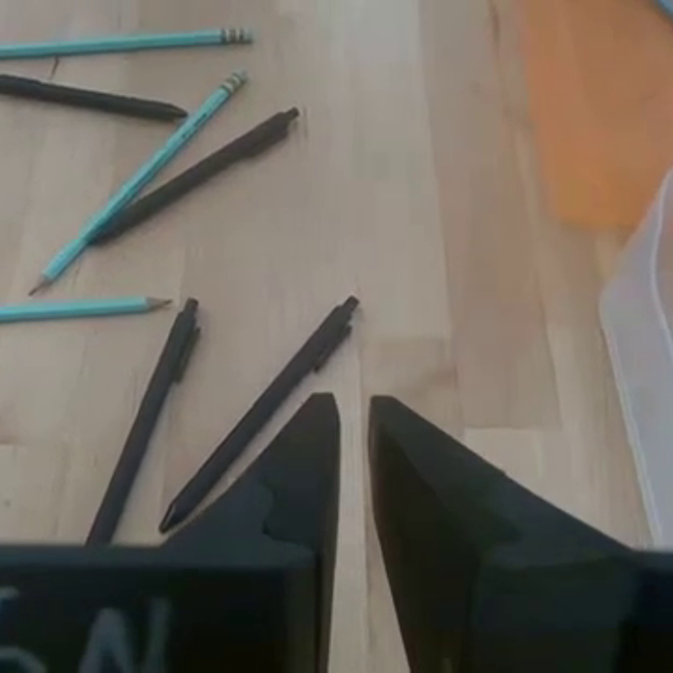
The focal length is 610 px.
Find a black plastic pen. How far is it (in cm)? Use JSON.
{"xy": [8, 85], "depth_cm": 38.5}
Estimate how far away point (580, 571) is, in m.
0.042
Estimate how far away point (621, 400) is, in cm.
29.0
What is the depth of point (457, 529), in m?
0.065
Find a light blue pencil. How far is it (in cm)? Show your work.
Pixel: (236, 81)
Edge pixels: (30, 292), (244, 72)
Span in the image = √((244 − 30)² + (292 − 72)²) = 307 px
Actual span ≈ 19.0 cm
Distance = focal length × actual span ÷ span in the image = 610 × 19.0 ÷ 307 = 37.8 cm
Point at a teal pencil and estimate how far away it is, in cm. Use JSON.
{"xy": [128, 305], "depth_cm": 31.8}
